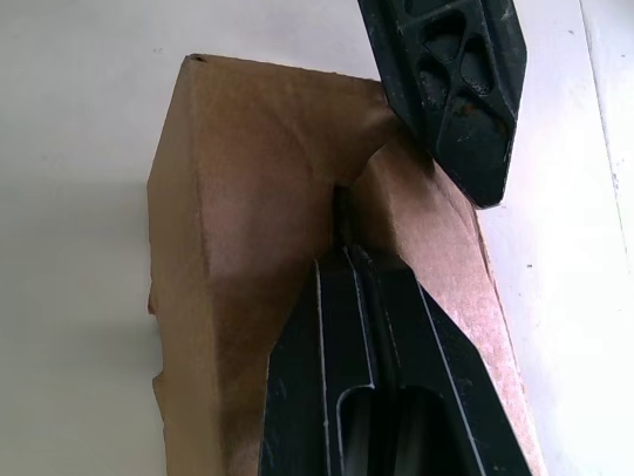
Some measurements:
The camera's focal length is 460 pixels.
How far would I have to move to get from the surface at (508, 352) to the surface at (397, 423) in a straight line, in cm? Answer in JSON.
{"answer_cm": 5.1}
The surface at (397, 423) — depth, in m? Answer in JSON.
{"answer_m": 0.061}
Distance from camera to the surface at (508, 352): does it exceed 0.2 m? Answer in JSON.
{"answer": false}
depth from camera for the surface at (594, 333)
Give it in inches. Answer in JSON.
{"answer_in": 8.1}
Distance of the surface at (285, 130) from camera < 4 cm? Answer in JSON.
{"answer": false}
